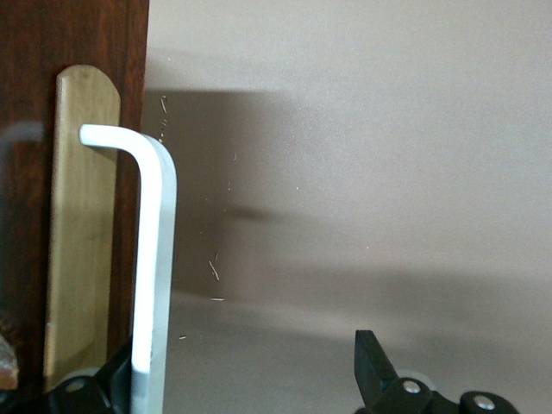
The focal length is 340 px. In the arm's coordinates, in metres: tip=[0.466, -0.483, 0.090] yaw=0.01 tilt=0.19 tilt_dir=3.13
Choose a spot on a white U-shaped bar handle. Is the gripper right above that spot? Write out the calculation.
White U-shaped bar handle: at (158, 172)
Spot straight below the gripper: (290, 279)
Gap right in the image ≈ -0.017 m
Gap up in the image ≈ 0.079 m
Image right, in the arm's axes = (cos(yaw), sin(yaw)) = (cos(0.01), sin(0.01)) = (1.000, 0.010)
Image up, in the arm's axes = (-sin(yaw), cos(yaw)) = (-0.010, 1.000)
Move = gap right × image right + gap up × image up = -0.017 × (1.000, 0.010) + 0.079 × (-0.010, 1.000) = (-0.018, 0.079) m
Goal = tip + move = (0.466, -0.483) + (-0.018, 0.079) = (0.448, -0.404) m
Distance to move = √((-0.018)² + 0.079²) = 0.081 m
Lined up (within 0.02 m)? 0.081 ≥ 0.02, so no
